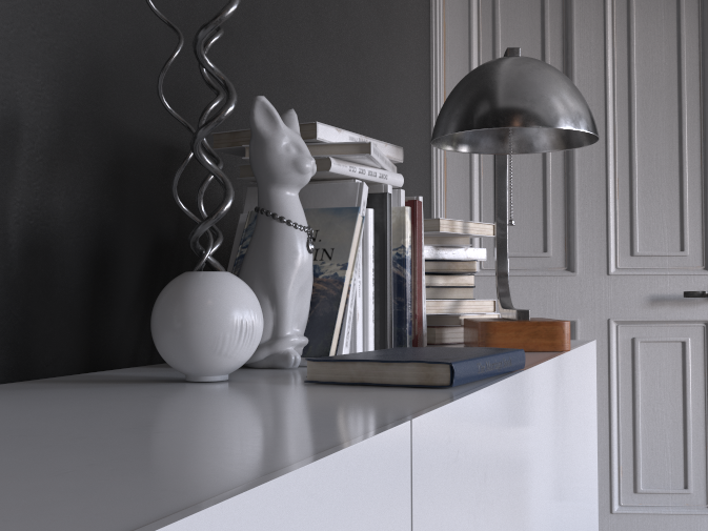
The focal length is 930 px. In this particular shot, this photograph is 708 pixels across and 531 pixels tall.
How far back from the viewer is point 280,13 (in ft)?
6.91

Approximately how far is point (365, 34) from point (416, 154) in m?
0.56

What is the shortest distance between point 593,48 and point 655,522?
5.65 feet

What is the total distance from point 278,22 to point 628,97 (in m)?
1.74

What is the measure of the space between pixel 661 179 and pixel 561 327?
187 centimetres

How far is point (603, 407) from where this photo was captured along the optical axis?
3.34 m

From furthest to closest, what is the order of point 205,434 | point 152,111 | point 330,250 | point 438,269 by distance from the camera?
point 438,269 > point 152,111 > point 330,250 > point 205,434

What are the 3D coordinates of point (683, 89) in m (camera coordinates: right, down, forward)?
(1.20, -0.64, 3.36)

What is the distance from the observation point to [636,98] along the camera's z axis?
11.1 ft

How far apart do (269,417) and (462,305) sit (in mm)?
1255

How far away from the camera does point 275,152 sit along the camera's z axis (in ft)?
4.40

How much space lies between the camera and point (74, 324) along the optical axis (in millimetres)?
1404

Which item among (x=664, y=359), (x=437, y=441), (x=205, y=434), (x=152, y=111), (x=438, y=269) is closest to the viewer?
(x=205, y=434)

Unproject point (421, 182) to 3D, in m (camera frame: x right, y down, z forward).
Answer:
(0.23, -0.28, 3.15)

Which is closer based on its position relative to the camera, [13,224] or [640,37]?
[13,224]

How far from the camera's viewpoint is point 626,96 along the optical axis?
3384 mm

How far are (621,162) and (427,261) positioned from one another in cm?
160

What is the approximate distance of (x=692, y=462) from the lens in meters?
3.32

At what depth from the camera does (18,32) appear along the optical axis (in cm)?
130

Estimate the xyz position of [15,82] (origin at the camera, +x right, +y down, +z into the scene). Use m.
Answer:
(-0.46, -0.25, 1.29)

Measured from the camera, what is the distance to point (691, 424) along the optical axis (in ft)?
10.9

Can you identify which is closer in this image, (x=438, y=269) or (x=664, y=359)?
(x=438, y=269)

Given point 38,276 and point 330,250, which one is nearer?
point 38,276
